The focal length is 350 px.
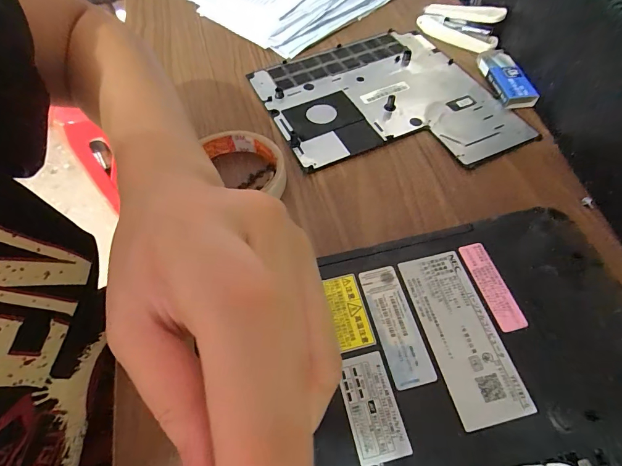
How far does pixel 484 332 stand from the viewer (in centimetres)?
19.9

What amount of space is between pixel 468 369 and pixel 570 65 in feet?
1.223

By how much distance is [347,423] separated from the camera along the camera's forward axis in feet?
0.584

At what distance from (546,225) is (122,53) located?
0.297m

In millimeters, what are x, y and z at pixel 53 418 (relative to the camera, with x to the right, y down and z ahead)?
(-141, 102, 191)

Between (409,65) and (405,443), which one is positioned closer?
(405,443)

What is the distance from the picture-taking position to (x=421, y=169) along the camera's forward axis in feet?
1.033

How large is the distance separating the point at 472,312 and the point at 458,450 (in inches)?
2.87

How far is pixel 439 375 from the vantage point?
18.9 centimetres

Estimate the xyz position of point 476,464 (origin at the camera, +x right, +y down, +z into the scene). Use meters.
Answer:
(0.081, 0.113, 0.170)

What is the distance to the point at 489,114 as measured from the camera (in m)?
0.339

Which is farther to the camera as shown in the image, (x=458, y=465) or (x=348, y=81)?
(x=348, y=81)

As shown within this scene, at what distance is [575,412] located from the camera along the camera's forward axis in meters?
0.178

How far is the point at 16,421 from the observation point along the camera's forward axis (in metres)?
0.174

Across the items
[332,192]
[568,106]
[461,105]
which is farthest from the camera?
[568,106]

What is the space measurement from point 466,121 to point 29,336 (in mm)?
369

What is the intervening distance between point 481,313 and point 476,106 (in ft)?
0.766

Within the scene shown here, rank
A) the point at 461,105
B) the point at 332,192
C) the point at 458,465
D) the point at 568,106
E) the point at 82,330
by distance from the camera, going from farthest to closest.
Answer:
the point at 568,106 > the point at 461,105 > the point at 332,192 > the point at 82,330 > the point at 458,465

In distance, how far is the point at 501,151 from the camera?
12.44 inches

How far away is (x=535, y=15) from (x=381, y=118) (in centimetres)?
18.8

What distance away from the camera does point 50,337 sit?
0.639 feet

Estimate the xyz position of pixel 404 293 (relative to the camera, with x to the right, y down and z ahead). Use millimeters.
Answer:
(57, 37, 214)

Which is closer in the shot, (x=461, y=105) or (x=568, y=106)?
(x=461, y=105)
